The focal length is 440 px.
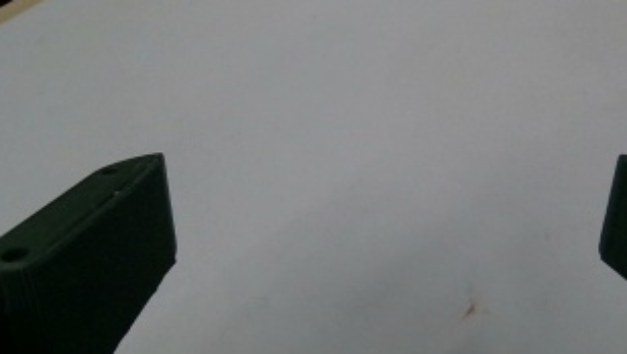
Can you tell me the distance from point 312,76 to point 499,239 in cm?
13.1

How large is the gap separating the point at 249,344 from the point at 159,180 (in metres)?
0.099

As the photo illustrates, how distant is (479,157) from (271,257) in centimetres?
9.5

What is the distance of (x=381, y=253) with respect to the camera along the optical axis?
16.9 centimetres

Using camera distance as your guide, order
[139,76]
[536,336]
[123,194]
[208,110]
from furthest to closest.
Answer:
[139,76] → [208,110] → [536,336] → [123,194]

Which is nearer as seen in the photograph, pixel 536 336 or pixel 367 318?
pixel 536 336

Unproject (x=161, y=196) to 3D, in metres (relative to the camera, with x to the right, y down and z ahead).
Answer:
(-0.029, 0.004, 0.089)

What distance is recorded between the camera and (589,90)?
18.0 cm

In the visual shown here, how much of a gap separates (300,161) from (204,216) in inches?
1.96

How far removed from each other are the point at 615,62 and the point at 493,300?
125 mm

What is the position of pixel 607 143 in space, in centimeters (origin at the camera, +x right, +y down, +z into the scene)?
(11.7, -1.3, 16.4)

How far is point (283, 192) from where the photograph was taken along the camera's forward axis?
200mm

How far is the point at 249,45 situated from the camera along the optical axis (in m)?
0.270

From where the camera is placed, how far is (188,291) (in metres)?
0.187

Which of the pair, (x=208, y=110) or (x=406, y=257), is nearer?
(x=406, y=257)

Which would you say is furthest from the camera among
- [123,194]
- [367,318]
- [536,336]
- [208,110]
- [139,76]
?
[139,76]

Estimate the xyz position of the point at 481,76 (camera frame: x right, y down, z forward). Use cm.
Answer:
(8.0, -4.8, 20.2)

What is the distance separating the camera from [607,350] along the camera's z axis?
12.8cm

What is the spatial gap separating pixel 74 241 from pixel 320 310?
0.368 feet

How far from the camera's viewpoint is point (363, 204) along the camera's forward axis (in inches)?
7.23

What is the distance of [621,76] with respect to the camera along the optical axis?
179 millimetres

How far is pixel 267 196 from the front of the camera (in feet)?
0.661

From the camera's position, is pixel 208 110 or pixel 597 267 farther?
pixel 208 110
